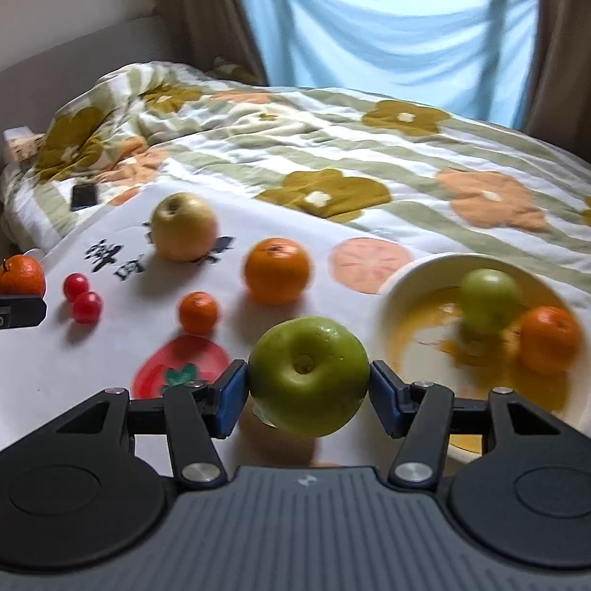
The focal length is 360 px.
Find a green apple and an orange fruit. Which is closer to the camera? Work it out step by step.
Green apple: at (307, 369), depth ≈ 12.6 cm
Orange fruit: at (277, 267), depth ≈ 29.3 cm
Depths: 12.6 < 29.3
Closer to the camera: green apple
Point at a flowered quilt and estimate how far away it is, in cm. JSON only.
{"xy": [428, 179], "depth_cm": 79.8}
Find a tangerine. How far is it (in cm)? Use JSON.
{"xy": [549, 335], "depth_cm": 22.8}
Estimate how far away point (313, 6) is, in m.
1.259
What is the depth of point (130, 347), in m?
0.287
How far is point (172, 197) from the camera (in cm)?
33.7
